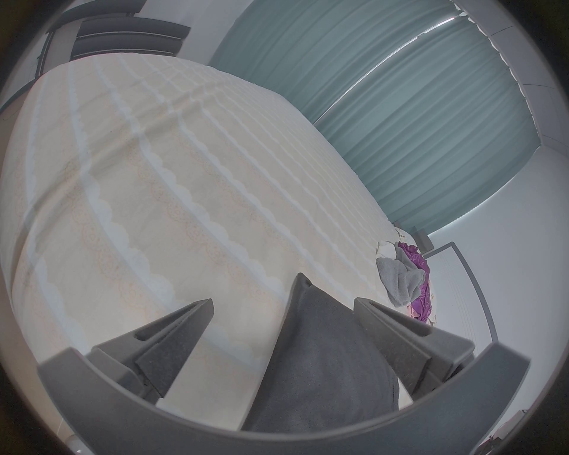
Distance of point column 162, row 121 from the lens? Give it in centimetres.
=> 15.8 centimetres
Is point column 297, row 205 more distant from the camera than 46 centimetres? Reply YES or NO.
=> NO
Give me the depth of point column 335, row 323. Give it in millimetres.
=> 160 millimetres
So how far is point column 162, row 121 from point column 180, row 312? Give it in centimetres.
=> 25.0 centimetres
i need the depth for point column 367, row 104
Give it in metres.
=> 1.010 metres
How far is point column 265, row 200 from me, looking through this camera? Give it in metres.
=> 0.229 metres
